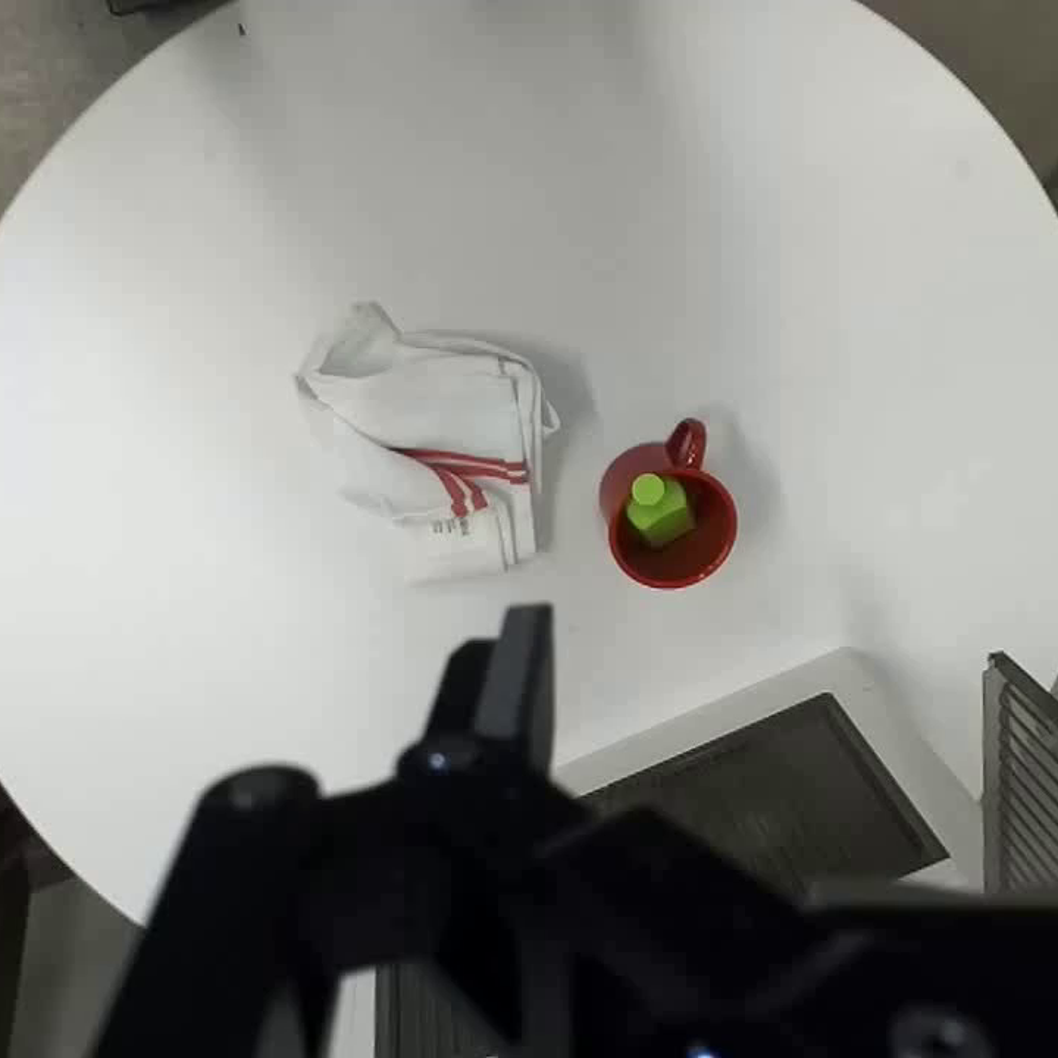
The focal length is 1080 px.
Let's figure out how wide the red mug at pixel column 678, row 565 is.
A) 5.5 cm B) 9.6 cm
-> B)
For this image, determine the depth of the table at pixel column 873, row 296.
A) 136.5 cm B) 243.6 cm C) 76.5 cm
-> C)
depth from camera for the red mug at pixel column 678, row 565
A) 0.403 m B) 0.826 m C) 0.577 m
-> B)
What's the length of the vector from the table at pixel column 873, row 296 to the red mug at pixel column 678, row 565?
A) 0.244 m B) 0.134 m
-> A)
